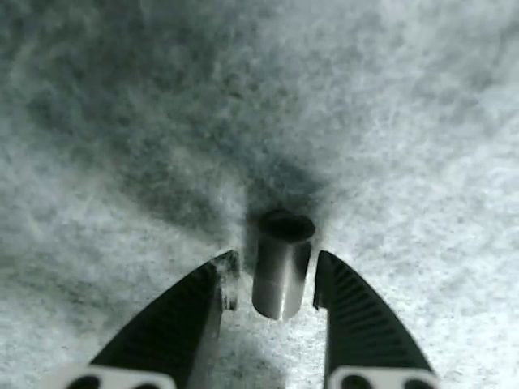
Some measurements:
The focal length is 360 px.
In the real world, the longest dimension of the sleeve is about 3.5 cm.
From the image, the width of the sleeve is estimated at 1.5 cm.
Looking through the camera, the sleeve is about 10.8 cm away.
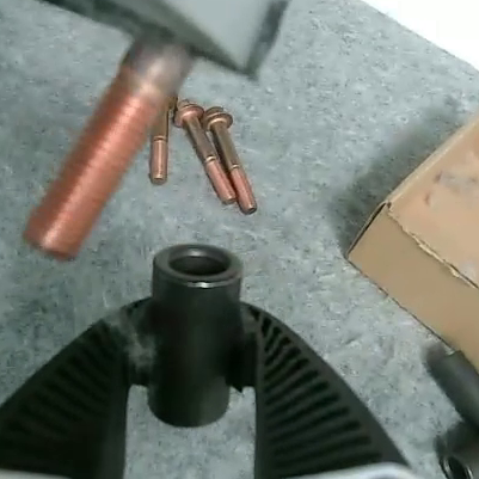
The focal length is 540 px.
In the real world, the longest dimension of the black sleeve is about 3.8 cm.
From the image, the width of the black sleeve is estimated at 1.9 cm.
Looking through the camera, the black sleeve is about 10.5 cm away.
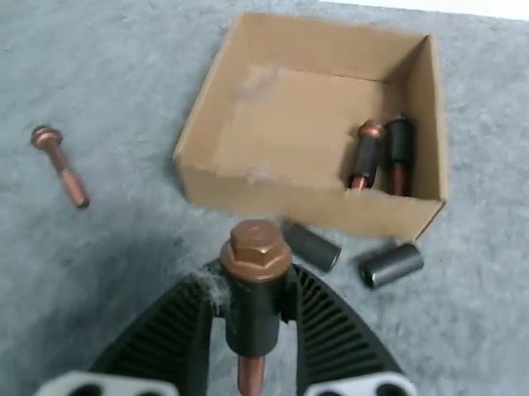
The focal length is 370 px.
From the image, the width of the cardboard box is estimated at 15.5 cm.
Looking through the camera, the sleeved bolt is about 11.5 cm away.
